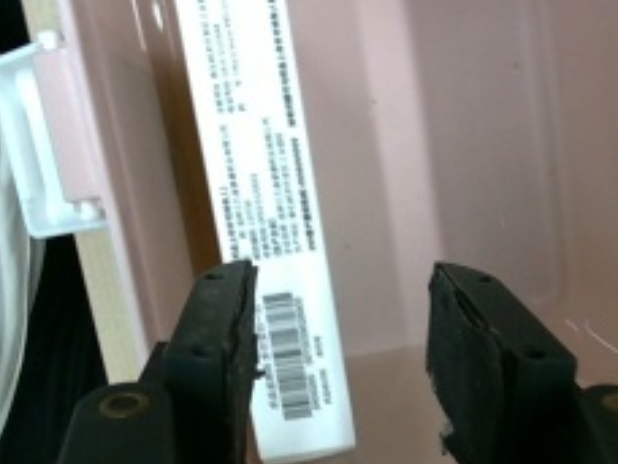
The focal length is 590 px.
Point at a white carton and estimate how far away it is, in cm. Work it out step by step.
Position in the image: (258, 164)
Edges: (211, 211), (315, 192)
Size in pixels = sqrt((315 - 211)**2 + (211 - 192)**2) = 106 px
Real size ~ 2.8 cm
Distance from the camera = focal length * real size / size in pixels = 590 * 2.8 / 106 = 15.6 cm
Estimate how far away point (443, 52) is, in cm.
24.3
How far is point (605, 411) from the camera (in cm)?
6.7
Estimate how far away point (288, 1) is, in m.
0.240
